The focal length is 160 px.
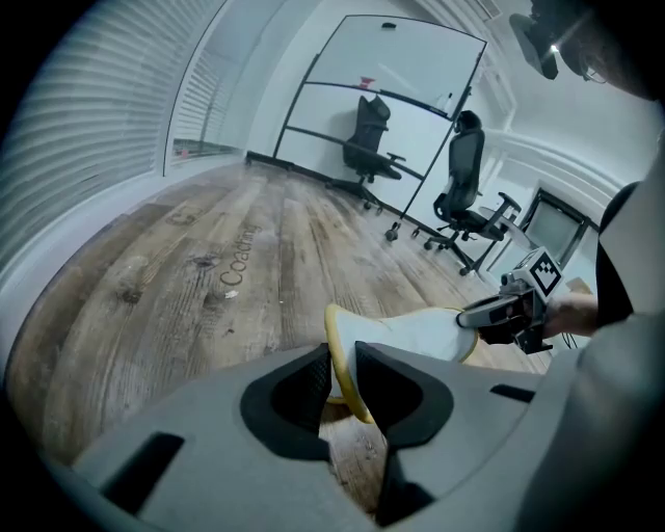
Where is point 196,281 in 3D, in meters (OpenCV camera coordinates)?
(-0.195, 0.019, 0.176)

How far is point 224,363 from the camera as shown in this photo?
12.5 centimetres

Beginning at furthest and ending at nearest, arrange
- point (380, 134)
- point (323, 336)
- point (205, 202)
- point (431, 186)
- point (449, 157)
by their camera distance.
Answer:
1. point (431, 186)
2. point (380, 134)
3. point (449, 157)
4. point (205, 202)
5. point (323, 336)

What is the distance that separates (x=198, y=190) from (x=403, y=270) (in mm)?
731

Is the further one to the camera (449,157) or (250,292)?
(449,157)

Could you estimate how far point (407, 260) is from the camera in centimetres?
63.8

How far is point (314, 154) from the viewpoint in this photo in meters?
1.437

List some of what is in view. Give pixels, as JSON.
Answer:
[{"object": "whiteboard", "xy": [384, 83]}, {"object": "slipper", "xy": [410, 334]}]

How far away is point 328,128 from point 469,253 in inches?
105.89

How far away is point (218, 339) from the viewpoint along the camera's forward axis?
0.140m

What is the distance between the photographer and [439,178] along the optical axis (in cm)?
185.3

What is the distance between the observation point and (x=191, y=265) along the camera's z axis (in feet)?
0.617

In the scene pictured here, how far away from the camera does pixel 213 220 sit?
11.49 inches

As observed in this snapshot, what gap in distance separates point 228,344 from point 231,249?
0.578 ft

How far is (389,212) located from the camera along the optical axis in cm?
192.2

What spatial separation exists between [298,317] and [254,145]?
5.825 ft

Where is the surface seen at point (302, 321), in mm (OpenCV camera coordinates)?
(-46, 76, 209)

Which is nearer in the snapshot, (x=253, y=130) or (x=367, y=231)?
(x=367, y=231)
